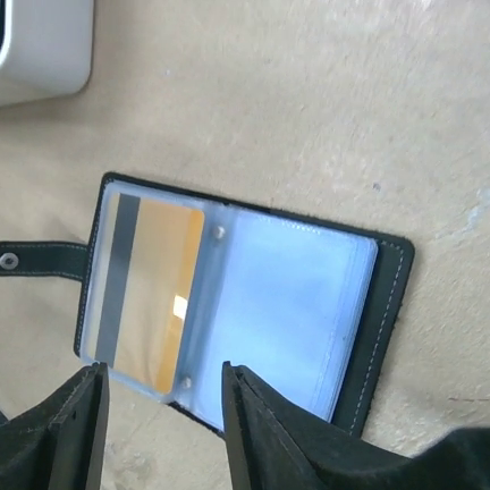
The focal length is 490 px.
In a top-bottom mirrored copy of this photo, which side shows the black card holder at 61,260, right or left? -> left
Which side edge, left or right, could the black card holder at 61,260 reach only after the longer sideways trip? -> right
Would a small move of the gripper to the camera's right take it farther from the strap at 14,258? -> yes
